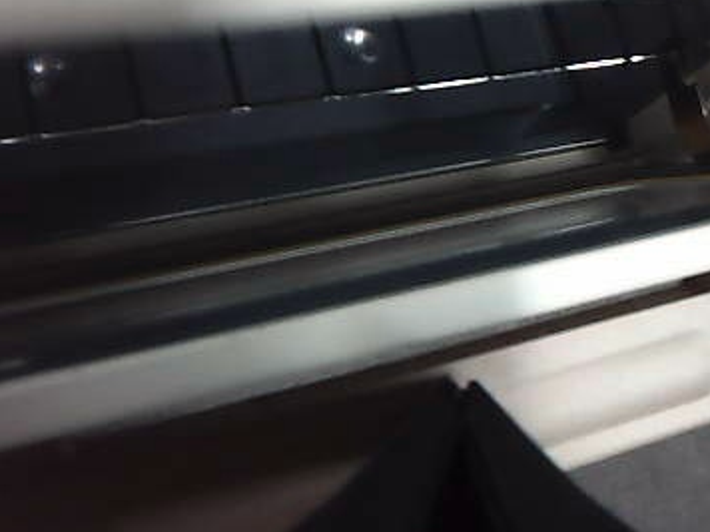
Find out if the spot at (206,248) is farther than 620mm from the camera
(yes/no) No.
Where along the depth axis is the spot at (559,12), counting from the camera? The spot at (559,12) sits about 25.1cm away.
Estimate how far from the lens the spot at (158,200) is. 24.8cm or so.
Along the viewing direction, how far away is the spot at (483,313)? 10.6cm or so.
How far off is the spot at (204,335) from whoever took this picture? Somewhere near 10.1cm.
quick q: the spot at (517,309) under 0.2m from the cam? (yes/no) Yes.
